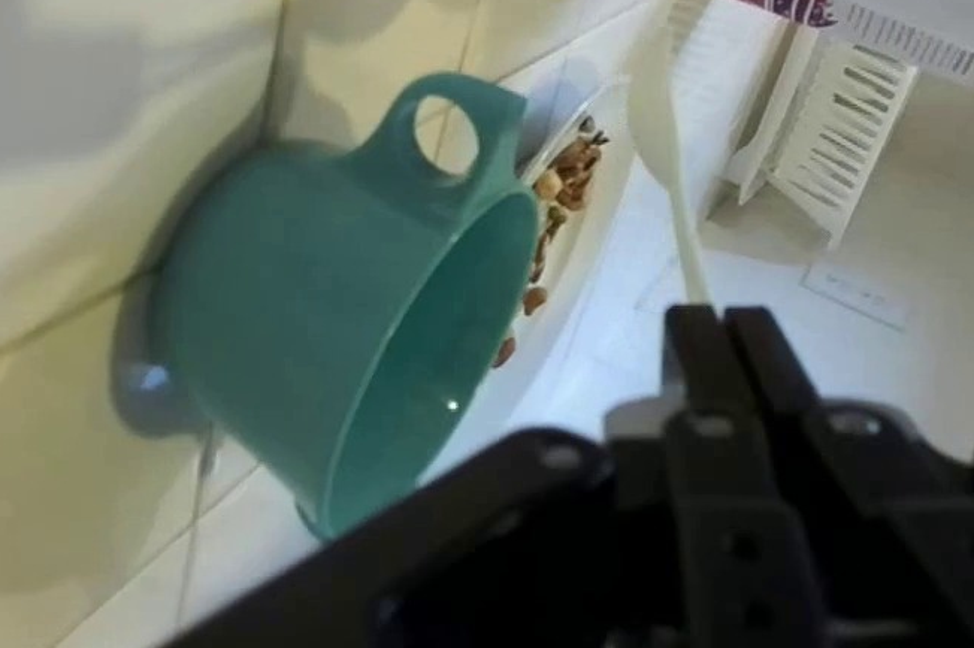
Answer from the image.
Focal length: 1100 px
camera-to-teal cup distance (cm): 23.5
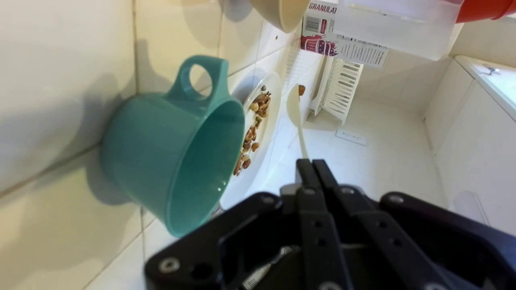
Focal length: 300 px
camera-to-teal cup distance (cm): 15.9
